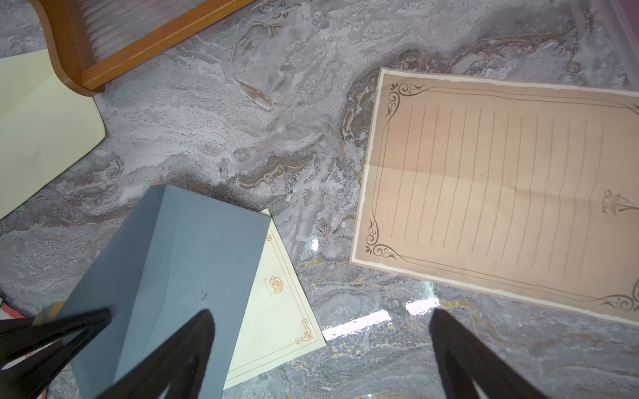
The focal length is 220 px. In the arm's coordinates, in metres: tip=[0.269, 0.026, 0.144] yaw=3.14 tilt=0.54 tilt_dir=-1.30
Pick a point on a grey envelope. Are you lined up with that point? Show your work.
Grey envelope: pixel (176, 265)
Spot straight below the gripper: (341, 257)
Offset right in the image ≈ -0.188 m
Offset up in the image ≈ -0.015 m
Image right, in the arm's axes = (cos(yaw), sin(yaw)) = (cos(3.14), sin(3.14)) = (-1.000, 0.002)
Image up, in the arm's axes = (-sin(yaw), cos(yaw)) = (-0.002, -1.000)
Move = offset right * image right + offset up * image up = -0.188 * (-1.000, 0.002) + (-0.015) * (-0.002, -1.000) = (0.188, 0.015) m
Goal = tip + move = (0.269, 0.026) + (0.188, 0.015) = (0.457, 0.041) m
Length of the move = sqrt(0.188^2 + 0.015^2) = 0.189 m
Lined up (within 0.02 m)? 0.189 >= 0.02, so no
